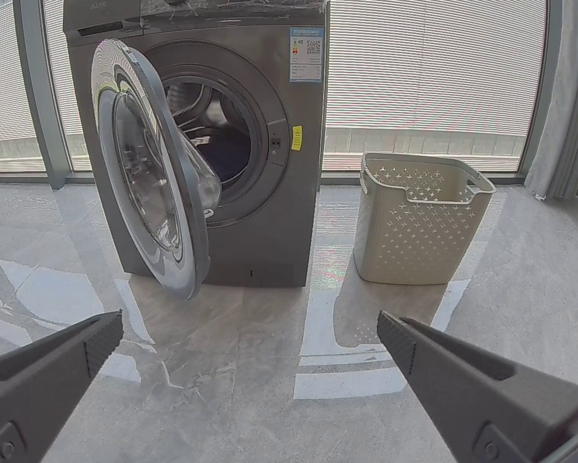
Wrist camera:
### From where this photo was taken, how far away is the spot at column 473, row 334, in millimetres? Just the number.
731

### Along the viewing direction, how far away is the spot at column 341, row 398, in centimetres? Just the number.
60.1

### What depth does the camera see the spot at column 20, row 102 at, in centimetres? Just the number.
104.0

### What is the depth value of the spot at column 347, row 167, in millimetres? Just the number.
1465

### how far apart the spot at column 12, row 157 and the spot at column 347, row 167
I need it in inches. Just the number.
86.6

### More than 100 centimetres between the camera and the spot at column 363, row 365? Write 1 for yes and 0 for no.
0

